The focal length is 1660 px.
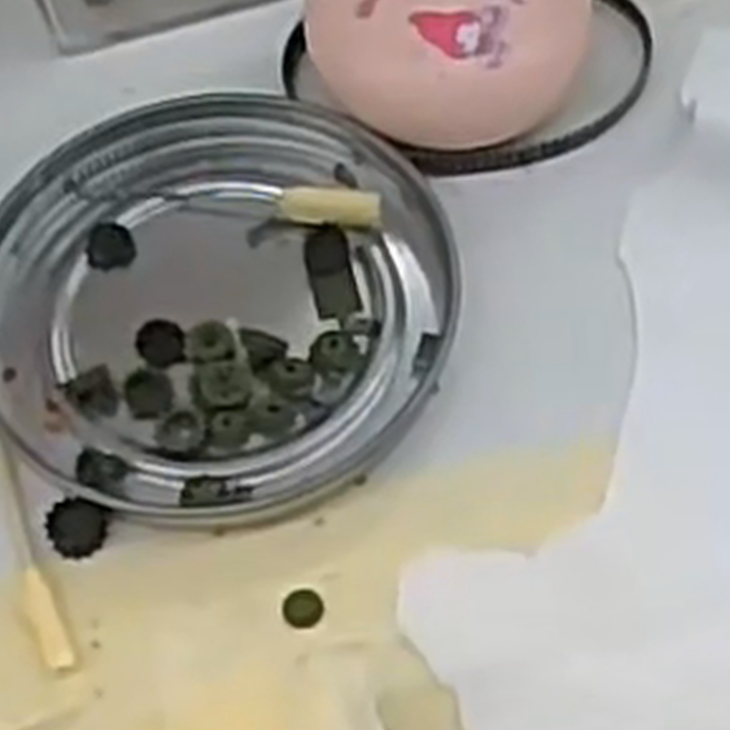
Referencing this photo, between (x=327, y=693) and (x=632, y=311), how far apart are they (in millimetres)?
93

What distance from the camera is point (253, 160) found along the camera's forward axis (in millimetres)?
300

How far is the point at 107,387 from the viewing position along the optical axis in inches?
10.88

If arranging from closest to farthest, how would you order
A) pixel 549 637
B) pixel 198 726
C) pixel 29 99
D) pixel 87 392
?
pixel 198 726 < pixel 549 637 < pixel 87 392 < pixel 29 99

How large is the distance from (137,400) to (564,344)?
0.231ft

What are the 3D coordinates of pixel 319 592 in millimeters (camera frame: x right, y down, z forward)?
(-7, 35, 255)

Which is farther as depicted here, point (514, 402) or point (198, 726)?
point (514, 402)

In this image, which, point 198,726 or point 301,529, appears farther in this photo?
point 301,529

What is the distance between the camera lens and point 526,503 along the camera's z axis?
261mm

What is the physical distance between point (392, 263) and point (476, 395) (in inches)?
1.11

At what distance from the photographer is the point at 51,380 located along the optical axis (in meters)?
0.280

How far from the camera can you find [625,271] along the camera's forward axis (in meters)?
0.278

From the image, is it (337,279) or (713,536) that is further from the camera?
(337,279)

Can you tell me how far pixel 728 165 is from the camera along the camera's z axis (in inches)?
11.18

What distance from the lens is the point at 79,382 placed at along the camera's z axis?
10.91 inches

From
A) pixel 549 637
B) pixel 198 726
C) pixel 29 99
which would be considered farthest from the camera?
pixel 29 99

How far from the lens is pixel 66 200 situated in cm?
29.8

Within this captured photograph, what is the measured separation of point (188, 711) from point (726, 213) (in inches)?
4.98

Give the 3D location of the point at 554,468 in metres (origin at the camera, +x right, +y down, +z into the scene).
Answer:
(0.030, 0.017, 0.263)

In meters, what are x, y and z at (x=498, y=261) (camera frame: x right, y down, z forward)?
(0.023, -0.018, 0.284)

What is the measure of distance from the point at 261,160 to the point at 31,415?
62 millimetres

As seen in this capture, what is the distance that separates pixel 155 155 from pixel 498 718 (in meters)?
0.121

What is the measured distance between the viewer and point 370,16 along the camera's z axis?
28.2 centimetres
